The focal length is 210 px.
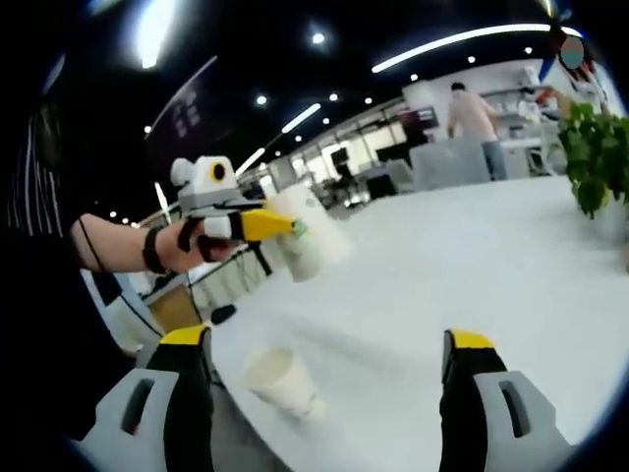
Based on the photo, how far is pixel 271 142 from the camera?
4.864 m

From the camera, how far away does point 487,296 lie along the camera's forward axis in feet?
0.889

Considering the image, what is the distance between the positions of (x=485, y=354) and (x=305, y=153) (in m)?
5.667

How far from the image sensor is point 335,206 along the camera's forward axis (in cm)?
557.4

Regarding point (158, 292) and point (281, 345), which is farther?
point (158, 292)

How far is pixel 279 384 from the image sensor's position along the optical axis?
170 millimetres

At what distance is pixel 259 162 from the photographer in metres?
5.151

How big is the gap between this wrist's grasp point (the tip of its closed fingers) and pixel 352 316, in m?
0.289

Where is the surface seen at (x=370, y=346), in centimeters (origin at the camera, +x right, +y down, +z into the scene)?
(7.3, 17.4, 30.3)

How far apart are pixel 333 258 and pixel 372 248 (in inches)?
19.09

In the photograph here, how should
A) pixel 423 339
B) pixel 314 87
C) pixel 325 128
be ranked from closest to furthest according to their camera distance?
pixel 423 339, pixel 314 87, pixel 325 128

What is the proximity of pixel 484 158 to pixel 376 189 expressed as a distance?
375.7cm

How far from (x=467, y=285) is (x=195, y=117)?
0.955 meters

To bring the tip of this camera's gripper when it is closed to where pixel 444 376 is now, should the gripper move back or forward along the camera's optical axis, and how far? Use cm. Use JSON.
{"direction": "back", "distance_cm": 5.7}

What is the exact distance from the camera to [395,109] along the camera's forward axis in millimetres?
4534

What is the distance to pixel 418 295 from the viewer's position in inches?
14.49

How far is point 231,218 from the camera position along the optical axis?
187mm

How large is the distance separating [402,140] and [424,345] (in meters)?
5.653

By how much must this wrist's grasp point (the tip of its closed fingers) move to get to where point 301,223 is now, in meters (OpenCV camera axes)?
(-0.033, -0.069, 0.056)

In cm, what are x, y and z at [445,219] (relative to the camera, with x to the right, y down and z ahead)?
(41.1, -6.7, 62.8)

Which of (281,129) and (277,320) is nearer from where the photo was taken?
(277,320)

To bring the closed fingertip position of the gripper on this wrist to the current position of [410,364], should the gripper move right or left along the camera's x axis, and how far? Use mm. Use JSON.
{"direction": "right", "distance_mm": 108}

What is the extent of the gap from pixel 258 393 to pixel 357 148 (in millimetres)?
5788

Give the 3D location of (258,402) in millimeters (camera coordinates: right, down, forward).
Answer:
(-108, 266, 251)

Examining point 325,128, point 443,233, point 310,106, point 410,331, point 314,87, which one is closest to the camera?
point 410,331

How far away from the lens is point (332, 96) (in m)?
3.709

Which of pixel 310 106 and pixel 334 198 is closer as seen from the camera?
pixel 310 106
